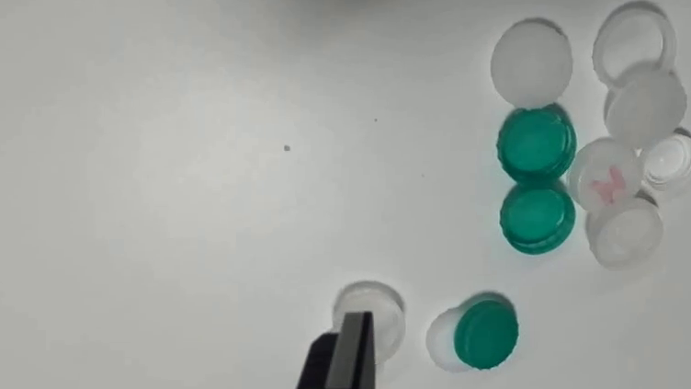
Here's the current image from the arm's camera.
Ignoring left and right, is the green cap at [537, 135] up or down from the green disc at [488, 326] in the picture?

up

Is the width of the green cap at [537, 135] greater than 6 centimeters?

nope

Please say which way the green disc at [488, 326] must be moved horizontally for it to be centred in this photo.

left

